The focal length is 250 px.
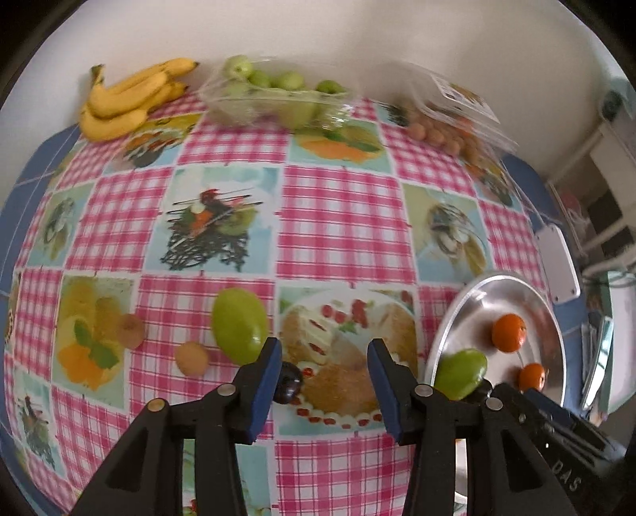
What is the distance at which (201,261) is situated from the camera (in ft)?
0.60

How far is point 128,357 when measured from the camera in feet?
0.48

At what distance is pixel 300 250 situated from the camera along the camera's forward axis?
20.2cm

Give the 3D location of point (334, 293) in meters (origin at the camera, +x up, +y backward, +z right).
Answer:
(-0.011, -0.193, 0.010)

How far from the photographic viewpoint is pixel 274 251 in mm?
197

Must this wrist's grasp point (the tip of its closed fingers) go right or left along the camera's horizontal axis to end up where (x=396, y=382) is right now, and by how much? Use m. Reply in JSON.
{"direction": "right", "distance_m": 0.028}

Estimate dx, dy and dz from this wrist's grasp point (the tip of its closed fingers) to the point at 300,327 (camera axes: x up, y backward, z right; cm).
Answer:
(-0.1, -4.9, -1.6)

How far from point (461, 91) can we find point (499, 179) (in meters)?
0.16

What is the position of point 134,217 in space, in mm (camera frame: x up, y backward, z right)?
(62, -185, -187)

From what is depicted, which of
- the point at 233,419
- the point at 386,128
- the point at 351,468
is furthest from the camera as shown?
the point at 386,128

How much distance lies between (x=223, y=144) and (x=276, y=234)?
137 millimetres

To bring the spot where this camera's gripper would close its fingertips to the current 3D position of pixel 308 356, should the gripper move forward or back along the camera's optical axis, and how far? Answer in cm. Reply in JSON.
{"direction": "forward", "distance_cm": 4.3}

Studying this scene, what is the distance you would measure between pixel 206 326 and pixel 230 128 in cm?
23.2

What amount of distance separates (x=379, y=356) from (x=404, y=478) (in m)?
0.15

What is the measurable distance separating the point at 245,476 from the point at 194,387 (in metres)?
0.08

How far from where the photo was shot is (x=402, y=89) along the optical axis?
0.963 ft

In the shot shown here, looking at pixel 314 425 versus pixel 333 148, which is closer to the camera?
pixel 314 425

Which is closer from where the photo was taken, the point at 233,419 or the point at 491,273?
the point at 233,419

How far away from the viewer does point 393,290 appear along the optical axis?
20.2 centimetres

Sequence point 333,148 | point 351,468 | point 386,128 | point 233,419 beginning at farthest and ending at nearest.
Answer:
1. point 386,128
2. point 333,148
3. point 351,468
4. point 233,419

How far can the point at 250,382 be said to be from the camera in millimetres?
82

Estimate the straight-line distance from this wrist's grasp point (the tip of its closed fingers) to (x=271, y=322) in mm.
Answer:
60

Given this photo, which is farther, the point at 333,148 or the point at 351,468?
the point at 333,148

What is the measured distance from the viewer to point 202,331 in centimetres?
16.6

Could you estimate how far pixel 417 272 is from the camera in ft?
0.70

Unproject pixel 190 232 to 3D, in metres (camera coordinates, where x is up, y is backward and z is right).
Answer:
(0.041, -0.191, -0.117)

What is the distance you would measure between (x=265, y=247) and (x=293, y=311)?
5.9 centimetres
